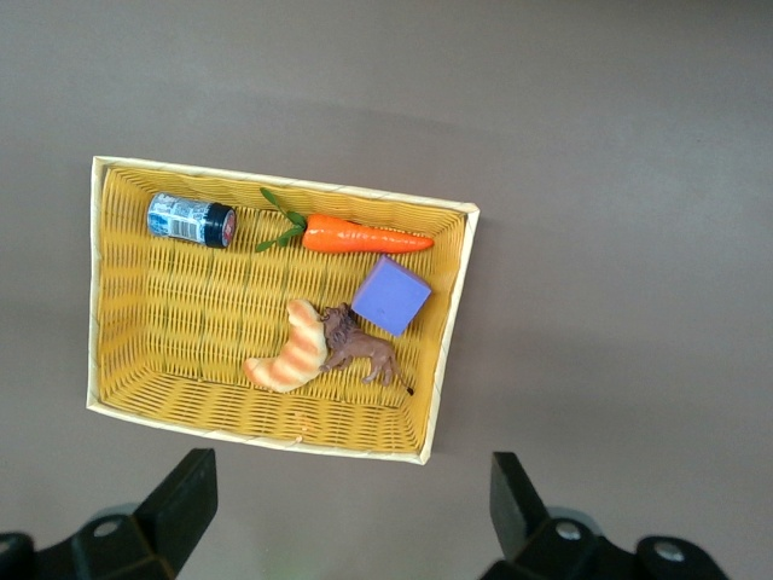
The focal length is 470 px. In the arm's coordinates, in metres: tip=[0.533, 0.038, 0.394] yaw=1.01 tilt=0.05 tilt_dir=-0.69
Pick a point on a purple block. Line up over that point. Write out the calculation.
Purple block: at (390, 296)
Spot straight below the gripper: (378, 295)
Offset right in the picture: about 0.014 m
Offset up in the picture: about -0.001 m
Picture right, in the arm's axes = (cos(yaw), sin(yaw)) = (cos(1.01), sin(1.01)) = (0.532, 0.847)
Picture up, in the arm's axes = (-sin(yaw), cos(yaw)) = (-0.847, 0.532)
Move = offset right * picture right + offset up * picture up = 0.014 * (0.532, 0.847) + (-0.001) * (-0.847, 0.532) = (0.008, 0.011) m
New position = tip + move = (0.533, 0.038) + (0.008, 0.011) = (0.541, 0.049) m
Distance to move = sqrt(0.008^2 + 0.011^2) = 0.014 m
Lined up before the move (within 0.02 m)? 0.014 < 0.02, so yes
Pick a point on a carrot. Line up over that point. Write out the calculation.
Carrot: at (329, 235)
Spot straight below the gripper: (378, 295)
Offset right in the picture: about -0.052 m
Offset up in the picture: about 0.064 m
Picture right, in the arm's axes = (cos(yaw), sin(yaw)) = (cos(1.01), sin(1.01)) = (0.532, 0.847)
Picture up, in the arm's axes = (-sin(yaw), cos(yaw)) = (-0.847, 0.532)
Move = offset right * picture right + offset up * picture up = -0.052 * (0.532, 0.847) + 0.064 * (-0.847, 0.532) = (-0.082, -0.010) m
New position = tip + move = (0.533, 0.038) + (-0.082, -0.010) = (0.451, 0.028) m
Distance to move = sqrt((-0.082)^2 + (-0.010)^2) = 0.083 m
Lined up before the move (within 0.02 m)? 0.083 >= 0.02, so no
